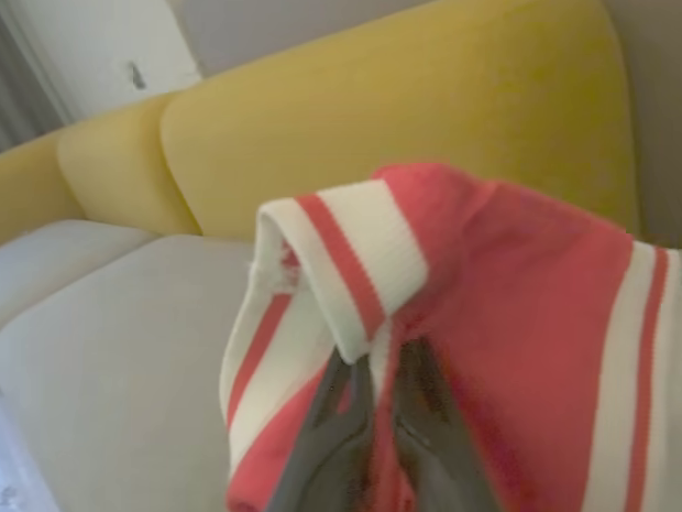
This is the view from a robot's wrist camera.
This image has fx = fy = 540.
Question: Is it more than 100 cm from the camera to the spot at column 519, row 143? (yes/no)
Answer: No

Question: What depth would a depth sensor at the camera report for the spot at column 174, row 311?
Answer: 95.0 cm

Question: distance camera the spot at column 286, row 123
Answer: 99.4 cm

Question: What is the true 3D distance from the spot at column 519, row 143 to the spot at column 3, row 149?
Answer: 331.1 cm

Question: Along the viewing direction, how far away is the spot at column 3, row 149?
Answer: 317.4 cm

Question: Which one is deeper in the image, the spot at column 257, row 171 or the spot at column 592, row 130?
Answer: The spot at column 257, row 171

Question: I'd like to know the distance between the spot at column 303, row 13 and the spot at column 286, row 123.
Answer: 44.5 cm

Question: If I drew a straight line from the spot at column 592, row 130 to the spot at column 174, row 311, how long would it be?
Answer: 72.2 cm

